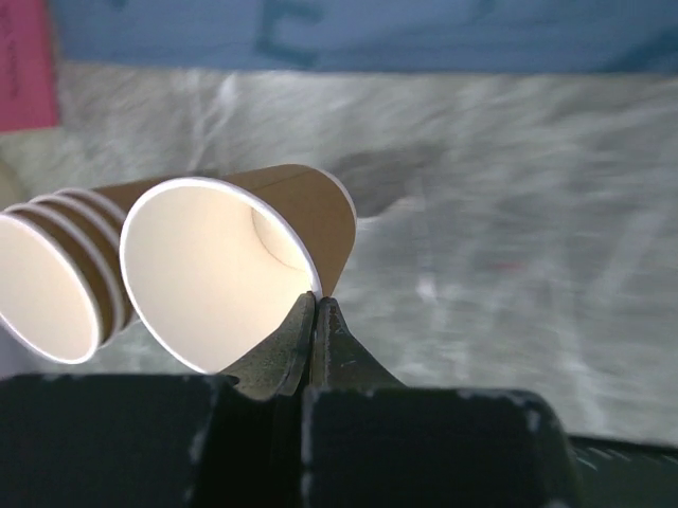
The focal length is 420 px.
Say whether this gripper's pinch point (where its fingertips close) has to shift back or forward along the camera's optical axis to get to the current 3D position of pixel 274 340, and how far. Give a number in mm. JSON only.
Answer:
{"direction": "back", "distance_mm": 48}

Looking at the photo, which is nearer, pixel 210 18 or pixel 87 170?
pixel 210 18

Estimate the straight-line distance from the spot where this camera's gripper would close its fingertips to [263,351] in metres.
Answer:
0.057

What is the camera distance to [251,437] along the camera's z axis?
0.153ft

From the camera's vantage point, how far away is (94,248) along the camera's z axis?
0.205 metres

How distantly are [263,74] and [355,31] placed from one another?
6.5 cm

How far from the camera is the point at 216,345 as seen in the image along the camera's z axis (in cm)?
18.1

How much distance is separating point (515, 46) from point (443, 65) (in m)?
0.035

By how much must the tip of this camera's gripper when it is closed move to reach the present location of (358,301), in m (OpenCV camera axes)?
(0.021, 0.014, 0.151)

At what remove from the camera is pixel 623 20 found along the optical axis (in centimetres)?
18.4

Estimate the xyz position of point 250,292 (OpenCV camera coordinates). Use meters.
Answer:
(-0.042, 0.017, 0.199)

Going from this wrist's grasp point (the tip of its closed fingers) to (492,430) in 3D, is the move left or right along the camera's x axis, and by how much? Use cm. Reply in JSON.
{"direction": "right", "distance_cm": 1.8}

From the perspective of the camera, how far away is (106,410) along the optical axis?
0.032 metres

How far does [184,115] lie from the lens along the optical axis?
0.946 ft

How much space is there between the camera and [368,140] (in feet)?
0.822

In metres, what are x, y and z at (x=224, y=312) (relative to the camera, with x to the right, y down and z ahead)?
(-0.052, 0.026, 0.190)

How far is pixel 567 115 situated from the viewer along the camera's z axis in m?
0.209

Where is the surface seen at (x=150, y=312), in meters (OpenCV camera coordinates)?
(-0.078, 0.023, 0.172)

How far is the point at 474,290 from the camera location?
0.265m

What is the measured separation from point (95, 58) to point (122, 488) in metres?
0.339

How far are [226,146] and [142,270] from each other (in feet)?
0.477

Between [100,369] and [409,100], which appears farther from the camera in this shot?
[100,369]

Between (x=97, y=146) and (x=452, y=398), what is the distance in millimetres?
371

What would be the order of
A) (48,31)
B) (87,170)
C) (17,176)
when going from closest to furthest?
(48,31) < (87,170) < (17,176)

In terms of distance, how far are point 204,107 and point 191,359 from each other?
0.596 ft

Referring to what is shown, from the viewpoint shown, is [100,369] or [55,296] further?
[100,369]

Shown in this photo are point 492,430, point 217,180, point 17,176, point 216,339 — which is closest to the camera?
point 492,430
